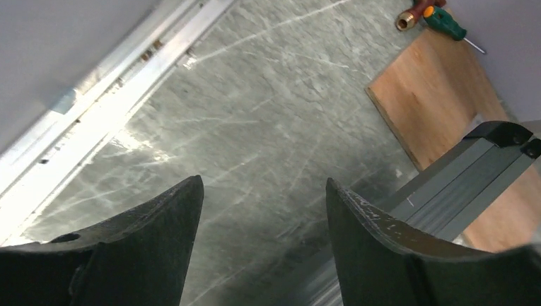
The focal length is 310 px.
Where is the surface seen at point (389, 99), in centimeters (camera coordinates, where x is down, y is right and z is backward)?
(-7.7, 17.0, -43.1)

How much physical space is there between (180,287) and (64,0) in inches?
8.48

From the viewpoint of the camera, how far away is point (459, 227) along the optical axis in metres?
0.20

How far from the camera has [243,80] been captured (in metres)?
0.36

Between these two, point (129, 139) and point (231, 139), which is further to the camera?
point (231, 139)

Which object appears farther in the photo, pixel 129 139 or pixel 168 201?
pixel 129 139

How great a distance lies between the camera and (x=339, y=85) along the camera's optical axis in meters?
0.41

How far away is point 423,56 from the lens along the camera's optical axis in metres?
0.46

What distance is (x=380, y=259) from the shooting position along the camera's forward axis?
7.3 centimetres

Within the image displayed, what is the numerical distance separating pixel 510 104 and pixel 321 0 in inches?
16.64

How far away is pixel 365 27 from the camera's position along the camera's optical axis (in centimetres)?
43.0

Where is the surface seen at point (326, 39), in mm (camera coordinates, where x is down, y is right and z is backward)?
(-152, 75, -404)

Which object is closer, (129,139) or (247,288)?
(129,139)

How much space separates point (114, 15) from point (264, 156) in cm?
20.8

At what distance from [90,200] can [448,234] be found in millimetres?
306

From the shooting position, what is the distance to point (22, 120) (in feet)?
0.89

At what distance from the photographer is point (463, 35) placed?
1.541 feet

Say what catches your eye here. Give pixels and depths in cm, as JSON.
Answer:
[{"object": "black corner cap", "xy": [507, 132], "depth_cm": 24.2}, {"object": "plywood board", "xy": [450, 104], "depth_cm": 48.0}, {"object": "brushed aluminium rail", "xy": [118, 96], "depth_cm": 31.6}, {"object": "green-handled screwdriver", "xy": [443, 20], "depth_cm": 44.9}]
